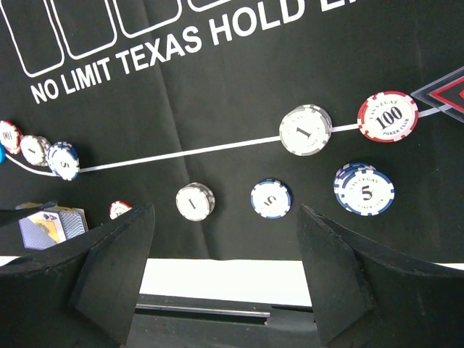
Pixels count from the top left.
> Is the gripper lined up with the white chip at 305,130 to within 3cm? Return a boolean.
False
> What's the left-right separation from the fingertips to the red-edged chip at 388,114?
Right 12.6cm.
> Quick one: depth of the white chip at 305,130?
23.3cm.
